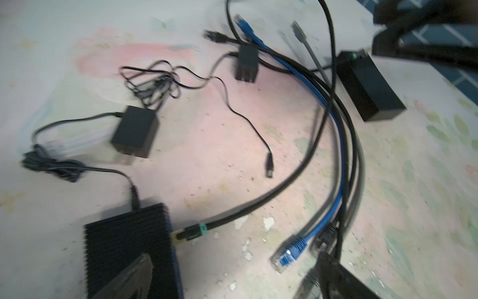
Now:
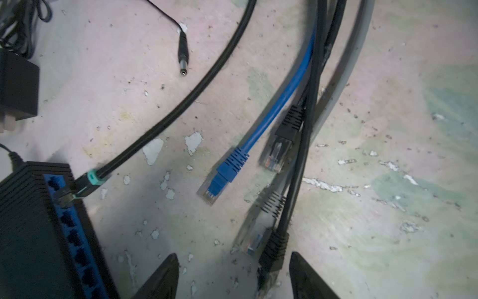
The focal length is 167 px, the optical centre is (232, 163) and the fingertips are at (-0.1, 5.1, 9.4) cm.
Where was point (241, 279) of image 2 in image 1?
out of view
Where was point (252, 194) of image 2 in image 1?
[302, 271]
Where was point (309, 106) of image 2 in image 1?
[341, 227]
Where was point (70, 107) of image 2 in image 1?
[179, 163]
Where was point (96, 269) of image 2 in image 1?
out of view
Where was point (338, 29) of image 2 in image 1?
[351, 191]
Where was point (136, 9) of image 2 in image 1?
[241, 123]
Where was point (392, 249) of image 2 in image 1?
out of view
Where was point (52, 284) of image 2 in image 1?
out of view
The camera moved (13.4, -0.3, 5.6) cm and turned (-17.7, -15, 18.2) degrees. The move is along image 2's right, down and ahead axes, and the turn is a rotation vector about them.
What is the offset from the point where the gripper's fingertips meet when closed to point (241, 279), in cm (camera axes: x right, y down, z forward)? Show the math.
Match in image 1: out of view, so can't triangulate
Estimated depth ≈ 11.5 cm
Right of the camera ≈ 0.6 cm
Down from the camera ≈ 7.4 cm
Offset = (right, down, depth) - fingertips = (0.6, 7.4, 11.5) - (-0.1, 5.1, 9.4) = (0.7, 2.3, 2.1) cm
Would closing now pinch that exact spot? no
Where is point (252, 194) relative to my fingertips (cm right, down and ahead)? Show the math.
Match in image 1: (302, 271)
Lens distortion: small
Corrected for the turn = (302, 271) rotated by (17.7, 15, -18.2) degrees = (373, 187)
Disparity in x = 373 - 252 = 121 px
Pixels from centre = 373 - 232 = 141 px
Depth = (focal length * move right - pixels from centre * move ahead) / disparity = (167 * 13.4 - 141 * 5.6) / 121 = (2237.8 - 789.6) / 121 = 1448.2 / 121 = 12.0 cm
Right of the camera = (x - centre x) * depth / focal length = (252 - 232) * 12.0 / 167 = 1.4 cm
Down from the camera = (y - centre y) * depth / focal length = (194 - 163) * 12.0 / 167 = 2.2 cm
Offset = (right, down, depth) - fingertips = (1.4, 2.2, 12.0) - (-0.1, 5.1, 9.4) = (1.5, -2.9, 2.6) cm
Would closing now pinch that exact spot? no
